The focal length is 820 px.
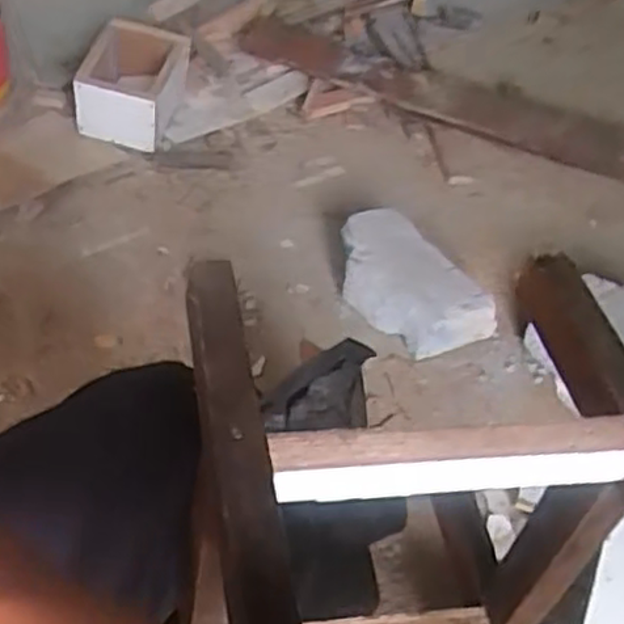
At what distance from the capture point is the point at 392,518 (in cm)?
71.7

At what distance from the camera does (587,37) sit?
162.3 centimetres

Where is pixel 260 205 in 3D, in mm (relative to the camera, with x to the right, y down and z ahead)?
(-75, -154, 1168)

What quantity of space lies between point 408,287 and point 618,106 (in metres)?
0.738

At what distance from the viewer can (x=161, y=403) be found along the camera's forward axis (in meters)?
0.494

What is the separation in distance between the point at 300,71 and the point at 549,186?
445 millimetres

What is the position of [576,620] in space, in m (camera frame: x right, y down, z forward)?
(0.241, 0.282, 0.796)

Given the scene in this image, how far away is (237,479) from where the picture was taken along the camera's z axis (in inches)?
13.16

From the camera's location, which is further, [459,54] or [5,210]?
[459,54]

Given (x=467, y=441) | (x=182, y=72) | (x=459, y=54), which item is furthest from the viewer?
(x=459, y=54)

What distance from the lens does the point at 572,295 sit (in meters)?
0.450

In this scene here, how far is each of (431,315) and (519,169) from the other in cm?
42.8

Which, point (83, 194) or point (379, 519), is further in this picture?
point (83, 194)

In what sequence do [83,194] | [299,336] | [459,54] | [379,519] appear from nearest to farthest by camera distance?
[379,519] < [299,336] < [83,194] < [459,54]

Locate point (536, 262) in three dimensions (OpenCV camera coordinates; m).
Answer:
(0.123, -0.028, 0.462)

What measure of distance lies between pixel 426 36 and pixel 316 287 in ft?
2.452

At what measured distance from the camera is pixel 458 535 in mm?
828

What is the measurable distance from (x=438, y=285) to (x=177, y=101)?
54.8cm

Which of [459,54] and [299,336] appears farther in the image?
[459,54]

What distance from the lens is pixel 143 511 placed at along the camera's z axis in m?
0.456

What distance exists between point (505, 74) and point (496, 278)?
549 millimetres

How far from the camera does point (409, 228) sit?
3.531 ft

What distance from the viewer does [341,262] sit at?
109.4 centimetres
